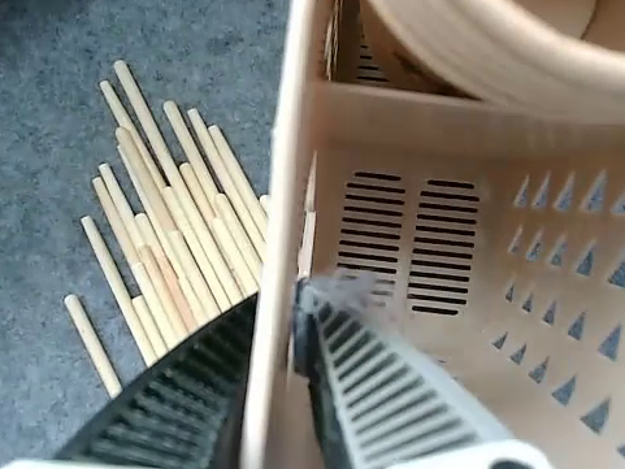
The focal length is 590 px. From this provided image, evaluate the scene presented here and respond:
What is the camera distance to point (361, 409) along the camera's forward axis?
0.315 ft

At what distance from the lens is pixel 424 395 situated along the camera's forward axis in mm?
97

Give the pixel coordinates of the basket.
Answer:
(487, 225)

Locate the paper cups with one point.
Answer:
[487, 16]

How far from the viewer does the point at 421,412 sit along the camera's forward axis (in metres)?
0.094

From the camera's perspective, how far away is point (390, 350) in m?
0.109

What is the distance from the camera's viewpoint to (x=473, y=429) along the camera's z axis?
0.293 feet

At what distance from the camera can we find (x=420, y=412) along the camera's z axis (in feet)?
0.310

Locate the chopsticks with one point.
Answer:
[170, 225]
